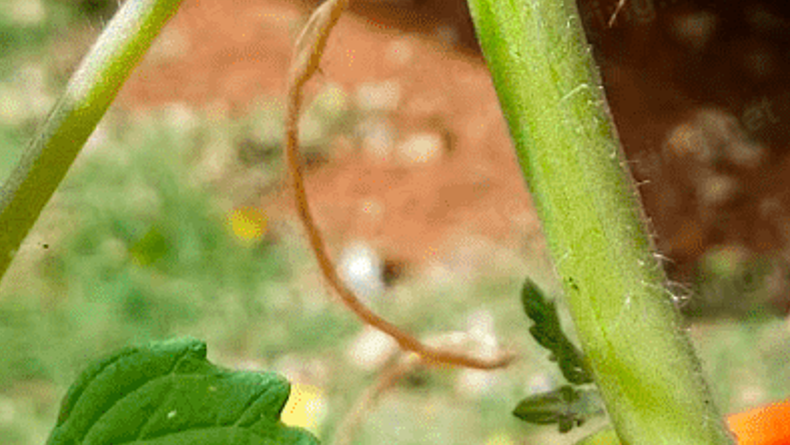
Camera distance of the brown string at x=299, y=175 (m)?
0.242
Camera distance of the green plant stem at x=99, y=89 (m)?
0.215
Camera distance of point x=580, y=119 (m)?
0.221
